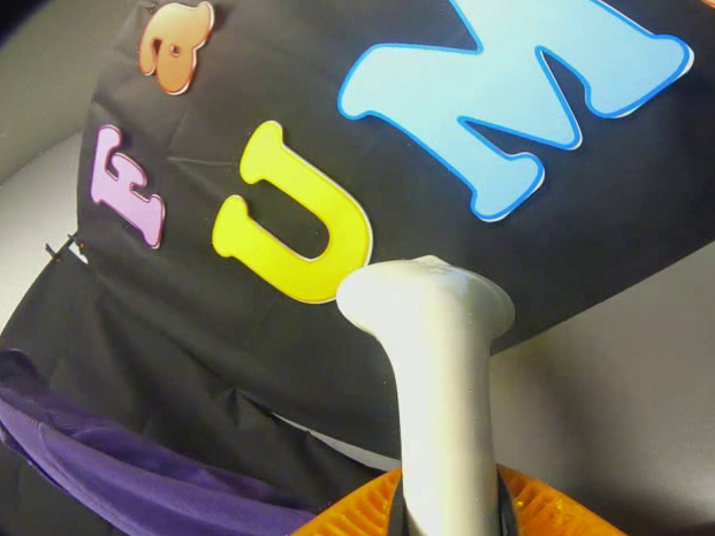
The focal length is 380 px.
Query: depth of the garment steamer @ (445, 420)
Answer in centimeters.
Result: 11.0cm
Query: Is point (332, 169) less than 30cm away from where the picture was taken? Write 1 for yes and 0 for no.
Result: 0
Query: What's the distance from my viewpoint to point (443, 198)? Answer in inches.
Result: 19.4in
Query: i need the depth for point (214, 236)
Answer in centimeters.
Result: 78.4cm
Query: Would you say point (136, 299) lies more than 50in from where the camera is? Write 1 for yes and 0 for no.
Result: 0
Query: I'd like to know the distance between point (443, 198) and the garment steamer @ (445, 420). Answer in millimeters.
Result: 426mm
